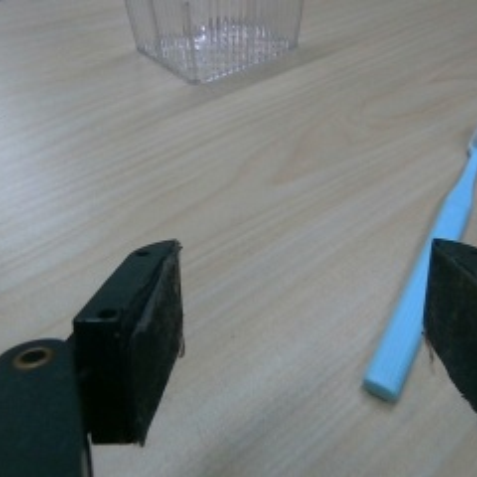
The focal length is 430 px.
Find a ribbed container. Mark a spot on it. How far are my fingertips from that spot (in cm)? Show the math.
Where the fingertips would meet: at (307, 267), depth ≈ 11.4 cm
Ribbed container: at (215, 34), depth ≈ 26.9 cm
Forward = object depth - fingertip depth = 26.9 - 11.4 = 15.5 cm
Right of the fingertips ≈ -4.4 cm
Down from the fingertips ≈ -13.5 cm
Straight-line distance = sqrt(forward^2 + right^2 + down^2) = sqrt(15.5^2 + (-4.4)^2 + (-13.5)^2) = 21.0 cm
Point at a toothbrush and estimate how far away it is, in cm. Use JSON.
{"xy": [406, 324], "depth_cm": 16.6}
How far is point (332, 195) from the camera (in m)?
0.228
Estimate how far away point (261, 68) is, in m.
0.318
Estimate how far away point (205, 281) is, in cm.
18.4
